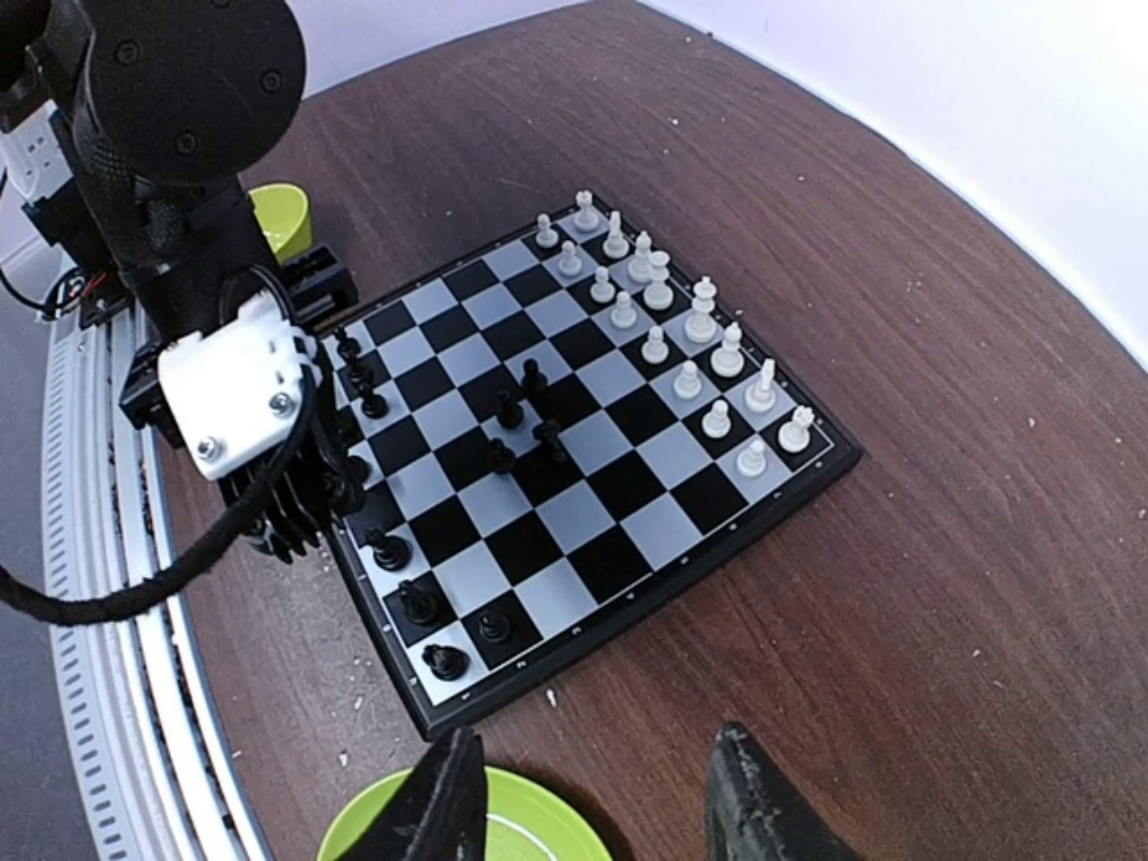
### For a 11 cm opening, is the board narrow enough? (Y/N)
N

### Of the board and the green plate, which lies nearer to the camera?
green plate

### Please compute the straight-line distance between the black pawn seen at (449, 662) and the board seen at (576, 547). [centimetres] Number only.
8.7

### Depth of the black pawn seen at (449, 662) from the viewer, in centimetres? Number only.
27.2

